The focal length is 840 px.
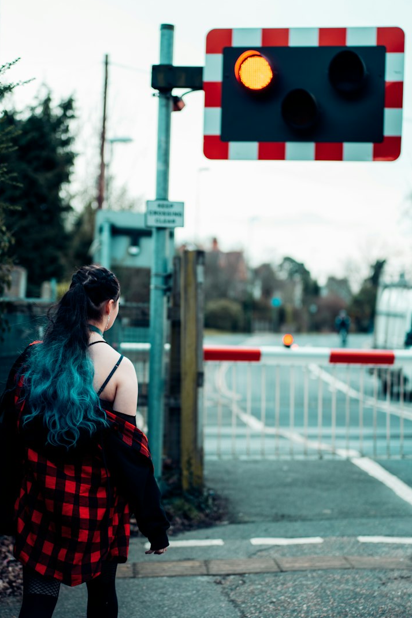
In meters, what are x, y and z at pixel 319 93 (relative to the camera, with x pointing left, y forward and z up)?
(-0.68, 4.98, 1.29)

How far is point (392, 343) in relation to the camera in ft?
68.4

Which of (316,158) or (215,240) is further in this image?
(215,240)

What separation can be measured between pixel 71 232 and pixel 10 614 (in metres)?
20.2

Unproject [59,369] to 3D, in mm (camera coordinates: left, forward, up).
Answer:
(531, 3024, -220)

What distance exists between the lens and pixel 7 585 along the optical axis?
4701 mm

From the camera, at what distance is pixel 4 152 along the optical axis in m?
4.79

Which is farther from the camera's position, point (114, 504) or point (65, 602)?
point (65, 602)

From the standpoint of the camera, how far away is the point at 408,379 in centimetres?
1040

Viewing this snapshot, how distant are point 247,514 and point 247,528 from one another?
1.27 feet

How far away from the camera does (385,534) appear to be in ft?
19.0

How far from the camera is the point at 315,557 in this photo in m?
5.27

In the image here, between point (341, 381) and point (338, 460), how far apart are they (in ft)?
47.2

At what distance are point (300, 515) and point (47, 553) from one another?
3.64 meters

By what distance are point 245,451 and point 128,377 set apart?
6.56m

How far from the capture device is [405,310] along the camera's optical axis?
18.6 meters

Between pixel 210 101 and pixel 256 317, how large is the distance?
228ft

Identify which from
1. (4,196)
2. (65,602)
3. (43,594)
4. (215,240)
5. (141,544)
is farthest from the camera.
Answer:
(215,240)

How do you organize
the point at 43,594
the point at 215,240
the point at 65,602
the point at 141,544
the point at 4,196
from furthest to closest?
the point at 215,240 > the point at 4,196 > the point at 141,544 > the point at 65,602 > the point at 43,594

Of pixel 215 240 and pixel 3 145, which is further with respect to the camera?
pixel 215 240

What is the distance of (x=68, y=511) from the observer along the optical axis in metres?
2.98

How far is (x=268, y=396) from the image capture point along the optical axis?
652 inches

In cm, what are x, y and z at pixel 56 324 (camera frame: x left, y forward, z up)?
(56, 314, -6)
